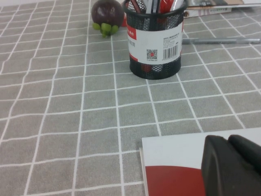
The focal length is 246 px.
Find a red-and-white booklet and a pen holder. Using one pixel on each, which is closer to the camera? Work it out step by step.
Red-and-white booklet: at (175, 163), depth ≈ 25.5 cm
Pen holder: at (155, 45), depth ≈ 34.0 cm
Depths: 25.5 < 34.0
Answer: red-and-white booklet
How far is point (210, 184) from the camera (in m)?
0.101
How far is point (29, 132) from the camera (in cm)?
31.1
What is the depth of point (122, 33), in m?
0.507
